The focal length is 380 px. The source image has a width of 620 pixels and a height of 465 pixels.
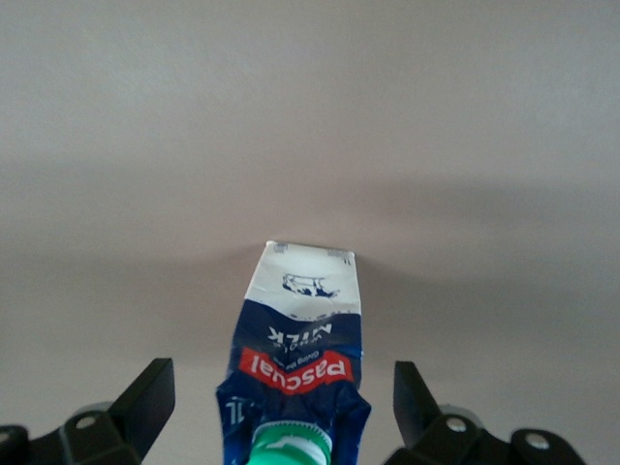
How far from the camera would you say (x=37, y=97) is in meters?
0.294

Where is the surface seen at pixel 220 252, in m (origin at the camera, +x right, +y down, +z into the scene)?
(-0.079, 0.016, 0.324)

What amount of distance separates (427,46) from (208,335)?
0.303 m

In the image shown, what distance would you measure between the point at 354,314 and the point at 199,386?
8.89 inches

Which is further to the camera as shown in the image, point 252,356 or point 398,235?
point 398,235

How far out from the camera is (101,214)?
12.57 inches

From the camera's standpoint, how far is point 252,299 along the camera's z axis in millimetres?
221

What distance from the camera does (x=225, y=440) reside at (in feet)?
0.489

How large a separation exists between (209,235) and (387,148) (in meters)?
0.163

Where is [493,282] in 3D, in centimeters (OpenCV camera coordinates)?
(15.5, 4.1, 31.9)

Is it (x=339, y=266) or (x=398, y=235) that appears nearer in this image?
(x=339, y=266)

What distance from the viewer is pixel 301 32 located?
272 millimetres

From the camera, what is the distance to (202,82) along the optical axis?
28.5 cm

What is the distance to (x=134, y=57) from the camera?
0.282m

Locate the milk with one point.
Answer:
(303, 364)

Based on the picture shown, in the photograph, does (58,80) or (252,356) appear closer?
(252,356)

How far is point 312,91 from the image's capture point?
283 millimetres

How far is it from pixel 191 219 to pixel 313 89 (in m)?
0.145
